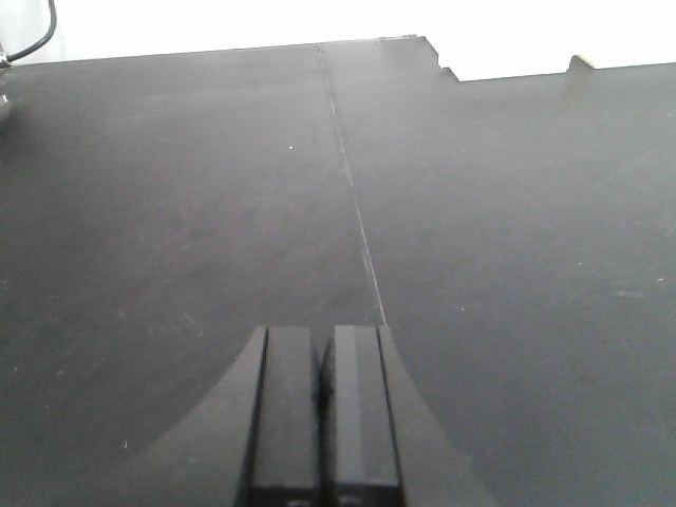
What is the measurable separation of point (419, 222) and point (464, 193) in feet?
0.18

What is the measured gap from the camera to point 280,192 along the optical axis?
43.9 centimetres

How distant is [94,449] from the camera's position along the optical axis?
25.4 cm

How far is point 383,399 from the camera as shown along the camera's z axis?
3.44 inches

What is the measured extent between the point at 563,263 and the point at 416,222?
0.10 m

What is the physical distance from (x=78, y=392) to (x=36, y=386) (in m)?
0.03

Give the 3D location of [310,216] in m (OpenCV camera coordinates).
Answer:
(-0.012, -0.011, 0.407)

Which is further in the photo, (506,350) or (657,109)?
(657,109)

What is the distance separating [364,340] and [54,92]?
669mm

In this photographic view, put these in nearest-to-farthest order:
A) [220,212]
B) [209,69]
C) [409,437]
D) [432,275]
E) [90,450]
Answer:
[409,437], [90,450], [432,275], [220,212], [209,69]

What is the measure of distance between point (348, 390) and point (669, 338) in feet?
0.89

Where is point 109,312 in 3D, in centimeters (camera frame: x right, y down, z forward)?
(-13.5, 5.2, 32.8)

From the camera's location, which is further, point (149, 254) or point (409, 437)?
point (149, 254)

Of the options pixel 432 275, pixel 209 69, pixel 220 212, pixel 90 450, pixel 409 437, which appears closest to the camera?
pixel 409 437

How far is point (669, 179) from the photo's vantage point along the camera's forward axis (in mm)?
426

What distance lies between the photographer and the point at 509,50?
60.6cm

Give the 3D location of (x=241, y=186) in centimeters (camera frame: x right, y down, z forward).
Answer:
(-7.3, -3.8, 45.3)

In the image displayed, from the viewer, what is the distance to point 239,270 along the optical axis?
0.36 metres

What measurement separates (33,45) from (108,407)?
0.63 metres

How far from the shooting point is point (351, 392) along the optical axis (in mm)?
89

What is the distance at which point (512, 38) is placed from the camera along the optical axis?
23.61 inches

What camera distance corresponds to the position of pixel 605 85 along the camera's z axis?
0.58 meters

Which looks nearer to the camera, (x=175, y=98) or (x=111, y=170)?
(x=111, y=170)
